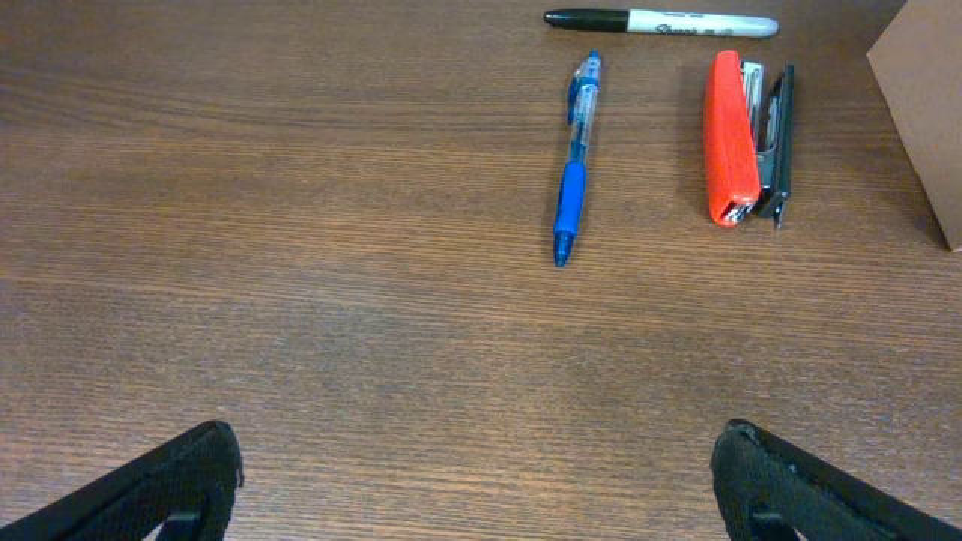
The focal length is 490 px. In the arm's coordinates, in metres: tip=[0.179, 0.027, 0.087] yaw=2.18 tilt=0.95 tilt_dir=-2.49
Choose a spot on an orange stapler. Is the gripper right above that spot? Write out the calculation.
Orange stapler: pixel (746, 157)
Spot straight below the gripper: (494, 488)
Error right in the picture ≈ 0.118 m
Error up in the picture ≈ 0.139 m
Picture right, in the arm's axes = (cos(yaw), sin(yaw)) = (cos(2.18), sin(2.18)) = (-0.572, 0.820)
Picture up, in the arm's axes = (-sin(yaw), cos(yaw)) = (-0.820, -0.572)
Move = error right * picture right + error up * picture up = 0.118 * (-0.572, 0.820) + 0.139 * (-0.820, -0.572) = (-0.181, 0.017) m
Goal = tip + move = (0.179, 0.027) + (-0.181, 0.017) = (-0.002, 0.044) m
Distance to move = sqrt((-0.181)^2 + 0.017^2) = 0.182 m
Lined up (within 0.02 m)? 0.182 >= 0.02, so no
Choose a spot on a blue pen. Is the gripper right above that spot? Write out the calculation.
Blue pen: pixel (582, 90)
Spot straight below the gripper: (494, 488)
Error right in the picture ≈ 0.049 m
Error up in the picture ≈ 0.199 m
Picture right, in the arm's axes = (cos(yaw), sin(yaw)) = (cos(2.18), sin(2.18)) = (-0.572, 0.820)
Picture up, in the arm's axes = (-sin(yaw), cos(yaw)) = (-0.820, -0.572)
Move = error right * picture right + error up * picture up = 0.049 * (-0.572, 0.820) + 0.199 * (-0.820, -0.572) = (-0.191, -0.074) m
Goal = tip + move = (0.179, 0.027) + (-0.191, -0.074) = (-0.012, -0.047) m
Distance to move = sqrt((-0.191)^2 + (-0.074)^2) = 0.205 m
Lined up (within 0.02 m)? 0.205 >= 0.02, so no
